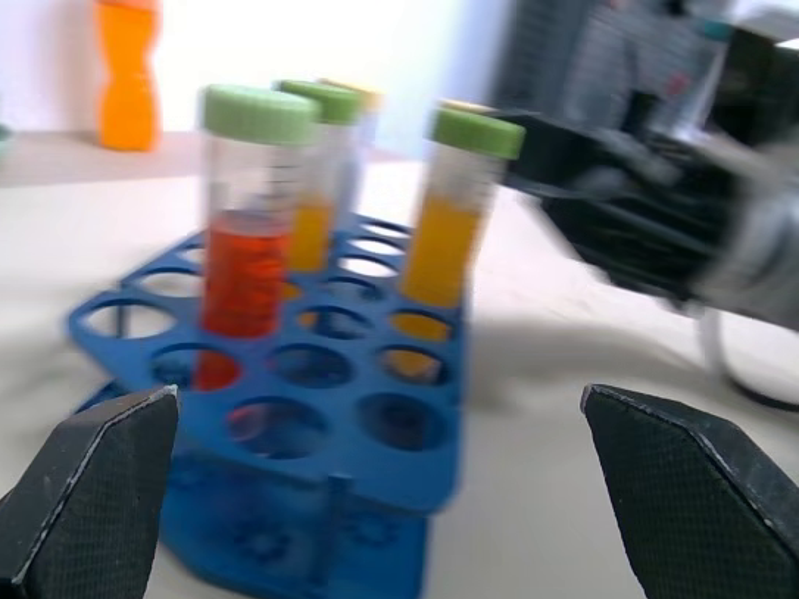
Give me the longest visible dimension of the green cap at (244, 114). [centimeters] A rough figure will do. Return JSON. -> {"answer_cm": 3}
I'm wondering whether the green cap at (244, 114) is less wide than 3 centimetres. Return JSON. -> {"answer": true}
Find the depth of the green cap at (244, 114). [centimeters] A rough figure will do. Return JSON. -> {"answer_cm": 16}
Tell me how far it is between the green cap at (244, 114) and the blue rack at (314, 467). [centimeters] A rough figure will do. Return JSON. -> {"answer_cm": 10}
